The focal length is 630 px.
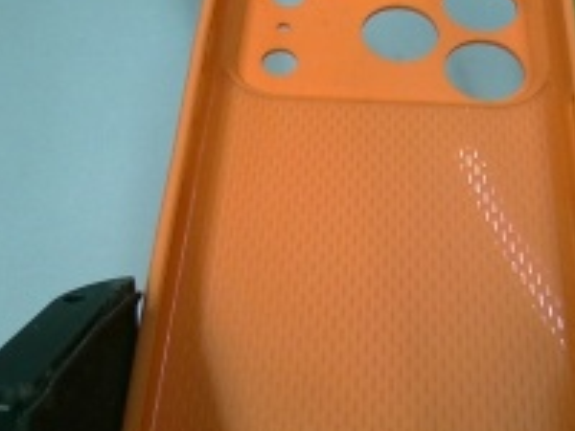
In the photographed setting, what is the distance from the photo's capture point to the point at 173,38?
214mm

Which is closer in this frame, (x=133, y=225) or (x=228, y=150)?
(x=228, y=150)

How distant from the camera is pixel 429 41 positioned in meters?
0.122

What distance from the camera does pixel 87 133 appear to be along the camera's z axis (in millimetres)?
198

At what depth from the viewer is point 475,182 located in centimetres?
10.0

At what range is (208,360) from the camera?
0.087m

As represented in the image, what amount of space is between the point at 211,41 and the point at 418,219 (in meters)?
0.049

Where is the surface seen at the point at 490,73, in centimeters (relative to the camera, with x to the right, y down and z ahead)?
(4.0, -2.8, 12.4)

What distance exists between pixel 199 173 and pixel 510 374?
0.056 meters

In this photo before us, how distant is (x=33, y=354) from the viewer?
66mm

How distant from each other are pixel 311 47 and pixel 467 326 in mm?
62

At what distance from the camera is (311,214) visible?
98mm

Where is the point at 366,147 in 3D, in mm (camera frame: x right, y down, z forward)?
(13, -11, 104)

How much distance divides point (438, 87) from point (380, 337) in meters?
0.050

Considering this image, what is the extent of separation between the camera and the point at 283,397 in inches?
3.31

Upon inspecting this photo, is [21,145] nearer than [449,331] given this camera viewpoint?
No

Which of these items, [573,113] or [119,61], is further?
[119,61]
